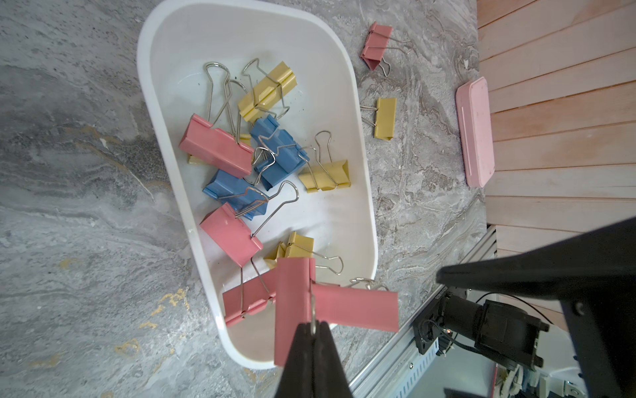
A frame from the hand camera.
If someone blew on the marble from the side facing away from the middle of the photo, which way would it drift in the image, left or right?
right
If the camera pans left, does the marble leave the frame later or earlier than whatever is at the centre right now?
later
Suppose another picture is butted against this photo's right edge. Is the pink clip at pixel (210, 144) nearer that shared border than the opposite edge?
no
